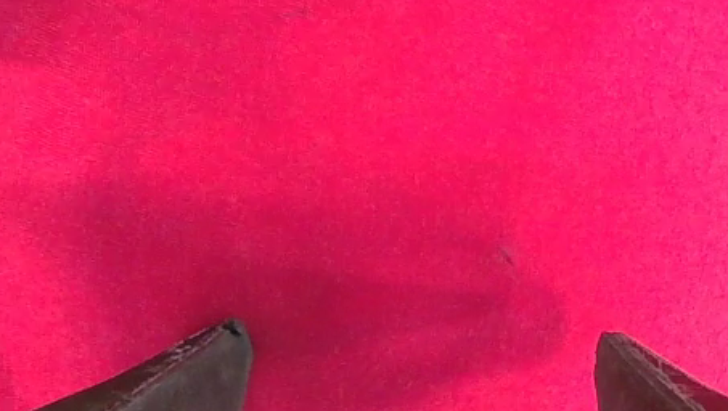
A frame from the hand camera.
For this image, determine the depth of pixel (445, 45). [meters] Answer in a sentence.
Pixel (445, 45) sits 0.144 m from the camera.

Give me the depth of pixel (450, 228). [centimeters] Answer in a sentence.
Pixel (450, 228) has a depth from the camera of 15.1 cm.

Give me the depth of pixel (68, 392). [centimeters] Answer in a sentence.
Pixel (68, 392) lies at roughly 15.0 cm from the camera.

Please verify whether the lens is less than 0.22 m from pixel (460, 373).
yep

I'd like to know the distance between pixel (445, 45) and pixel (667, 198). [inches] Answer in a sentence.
Measured in 3D, the distance from pixel (445, 45) to pixel (667, 198) is 2.6 in.

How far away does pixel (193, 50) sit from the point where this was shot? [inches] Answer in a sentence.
Pixel (193, 50) sits 5.5 in from the camera.

